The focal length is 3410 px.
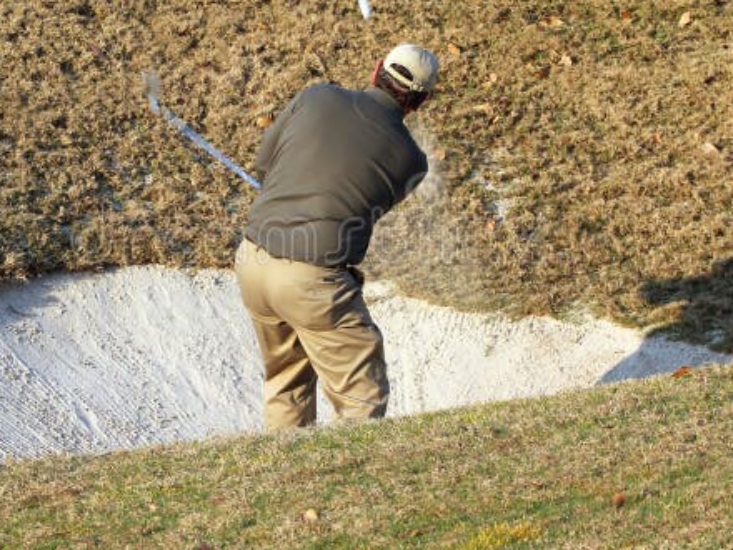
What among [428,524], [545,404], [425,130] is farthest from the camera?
[425,130]

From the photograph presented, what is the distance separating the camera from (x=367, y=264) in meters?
24.0

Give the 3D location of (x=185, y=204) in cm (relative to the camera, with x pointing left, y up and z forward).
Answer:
(134, 52, 2519)

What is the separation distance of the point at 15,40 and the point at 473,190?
5249 mm

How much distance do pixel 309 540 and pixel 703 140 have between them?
1464cm

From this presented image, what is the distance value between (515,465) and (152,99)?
9.07 meters

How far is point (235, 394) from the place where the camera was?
2184cm

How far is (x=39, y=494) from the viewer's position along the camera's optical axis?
551 inches

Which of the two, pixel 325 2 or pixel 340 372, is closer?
pixel 340 372

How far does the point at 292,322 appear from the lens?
54.6 feet

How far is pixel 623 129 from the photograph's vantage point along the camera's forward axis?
2690cm

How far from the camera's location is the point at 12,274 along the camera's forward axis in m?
23.0

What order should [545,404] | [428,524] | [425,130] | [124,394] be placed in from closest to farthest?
1. [428,524]
2. [545,404]
3. [124,394]
4. [425,130]

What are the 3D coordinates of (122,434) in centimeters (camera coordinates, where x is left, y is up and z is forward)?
(149, -97, 2080)

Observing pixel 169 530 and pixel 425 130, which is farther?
pixel 425 130

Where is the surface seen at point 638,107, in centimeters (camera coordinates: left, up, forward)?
(-219, 135, 2750)

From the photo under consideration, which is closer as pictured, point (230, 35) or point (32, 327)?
point (32, 327)

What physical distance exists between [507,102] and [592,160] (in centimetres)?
186

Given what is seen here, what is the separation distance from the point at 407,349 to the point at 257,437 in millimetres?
7305

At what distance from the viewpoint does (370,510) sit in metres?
12.7

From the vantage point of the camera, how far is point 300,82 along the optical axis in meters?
28.3

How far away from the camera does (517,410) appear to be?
15.7 metres

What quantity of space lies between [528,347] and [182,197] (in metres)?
3.97
